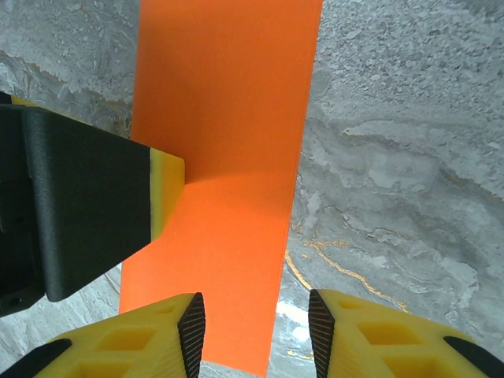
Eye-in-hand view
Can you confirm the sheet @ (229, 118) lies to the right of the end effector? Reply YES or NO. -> NO
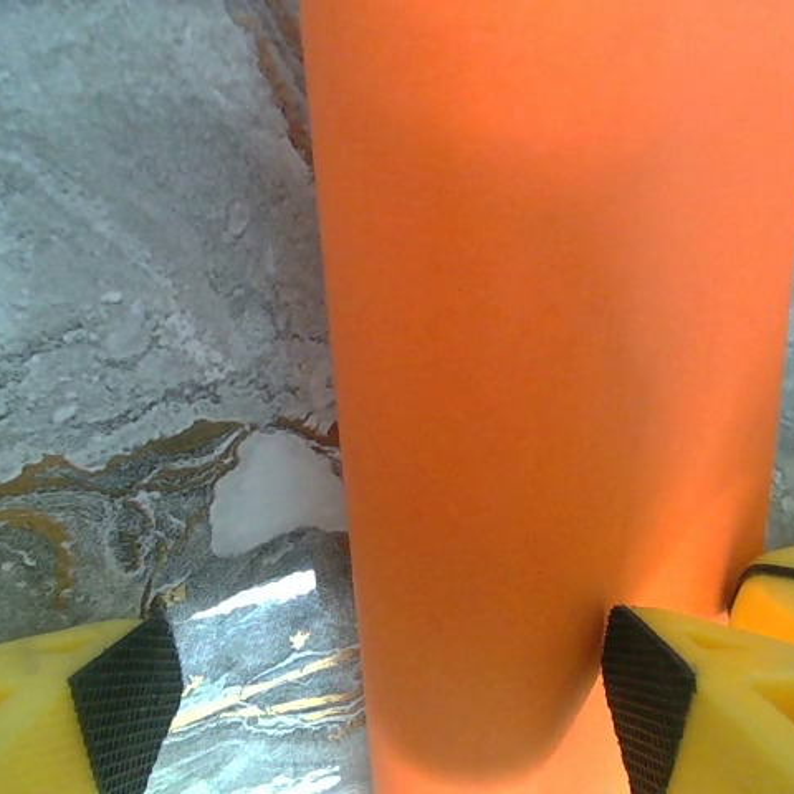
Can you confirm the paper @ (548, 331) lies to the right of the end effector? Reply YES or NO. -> YES
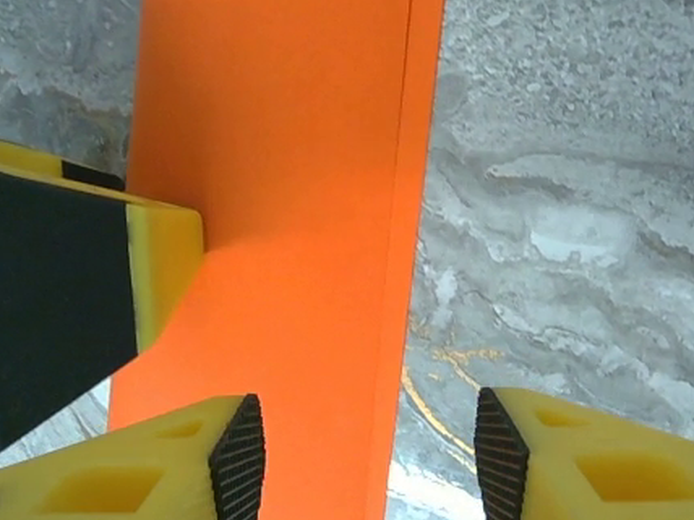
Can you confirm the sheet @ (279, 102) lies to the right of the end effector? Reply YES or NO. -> NO
